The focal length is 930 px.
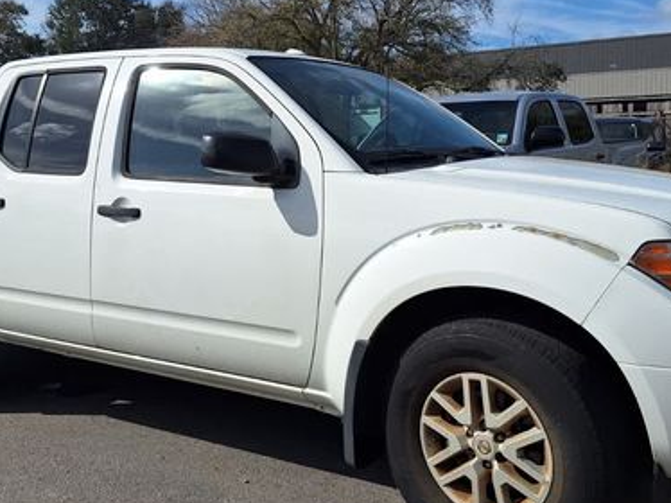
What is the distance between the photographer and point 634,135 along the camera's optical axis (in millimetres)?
19813

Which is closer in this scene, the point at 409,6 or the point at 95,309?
the point at 95,309

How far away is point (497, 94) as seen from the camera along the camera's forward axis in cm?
1087

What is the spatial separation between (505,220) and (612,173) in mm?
803

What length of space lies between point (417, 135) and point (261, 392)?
1370 mm

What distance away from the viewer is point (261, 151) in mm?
3634

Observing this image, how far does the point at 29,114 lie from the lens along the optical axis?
15.7 feet

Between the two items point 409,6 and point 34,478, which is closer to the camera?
point 34,478

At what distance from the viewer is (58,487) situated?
4.19 m

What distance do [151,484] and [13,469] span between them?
0.71 meters

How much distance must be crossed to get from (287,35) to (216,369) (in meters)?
28.6

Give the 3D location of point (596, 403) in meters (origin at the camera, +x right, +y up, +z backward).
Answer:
(0.86, -0.50, -3.14)

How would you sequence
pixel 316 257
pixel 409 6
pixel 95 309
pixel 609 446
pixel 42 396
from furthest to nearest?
pixel 409 6, pixel 42 396, pixel 95 309, pixel 316 257, pixel 609 446

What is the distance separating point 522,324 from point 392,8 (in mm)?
30481

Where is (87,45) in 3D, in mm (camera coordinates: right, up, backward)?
(-6547, 5405, -23900)

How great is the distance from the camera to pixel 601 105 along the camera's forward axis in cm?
4421

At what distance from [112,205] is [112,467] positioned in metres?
1.24

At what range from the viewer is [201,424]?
5023 millimetres

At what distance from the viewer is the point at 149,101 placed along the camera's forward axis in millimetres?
4337

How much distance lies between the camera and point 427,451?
351 centimetres

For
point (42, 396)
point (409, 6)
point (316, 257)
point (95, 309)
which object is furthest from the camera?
point (409, 6)

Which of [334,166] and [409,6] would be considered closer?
[334,166]

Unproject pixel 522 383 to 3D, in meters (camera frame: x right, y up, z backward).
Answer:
(0.64, -0.45, -3.23)
